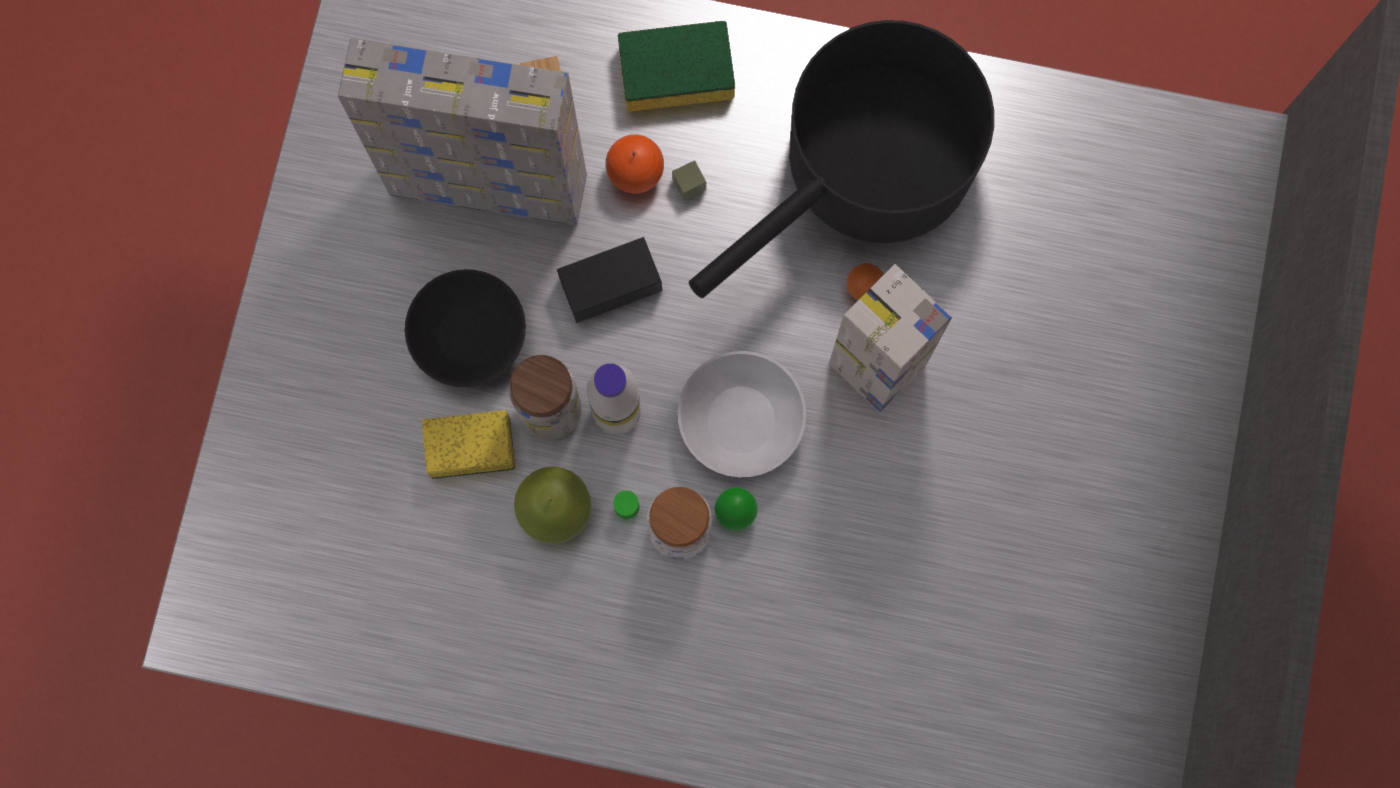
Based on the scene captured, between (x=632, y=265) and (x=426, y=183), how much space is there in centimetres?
22.2

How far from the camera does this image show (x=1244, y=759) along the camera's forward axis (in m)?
1.666

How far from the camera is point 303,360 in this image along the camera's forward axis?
1948 mm

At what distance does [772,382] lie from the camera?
1.928 m

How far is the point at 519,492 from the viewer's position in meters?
1.867

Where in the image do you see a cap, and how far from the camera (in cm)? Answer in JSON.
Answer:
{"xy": [626, 504], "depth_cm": 189.1}

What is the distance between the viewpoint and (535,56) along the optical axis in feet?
6.606

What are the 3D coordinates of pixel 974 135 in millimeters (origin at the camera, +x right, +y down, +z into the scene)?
(283, -267, 1973)

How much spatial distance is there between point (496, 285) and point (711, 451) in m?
0.275

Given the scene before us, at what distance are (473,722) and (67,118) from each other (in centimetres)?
128.0

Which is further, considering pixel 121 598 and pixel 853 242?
pixel 121 598

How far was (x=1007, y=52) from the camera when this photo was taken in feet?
8.930

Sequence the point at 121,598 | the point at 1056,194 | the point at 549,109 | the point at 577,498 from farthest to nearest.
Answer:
1. the point at 121,598
2. the point at 1056,194
3. the point at 577,498
4. the point at 549,109

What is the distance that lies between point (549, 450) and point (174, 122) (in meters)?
1.066

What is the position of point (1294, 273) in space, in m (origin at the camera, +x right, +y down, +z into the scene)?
(0.572, -0.116, 1.839)

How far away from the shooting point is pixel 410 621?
1895mm

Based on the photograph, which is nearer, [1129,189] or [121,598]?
[1129,189]

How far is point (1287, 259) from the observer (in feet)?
6.159
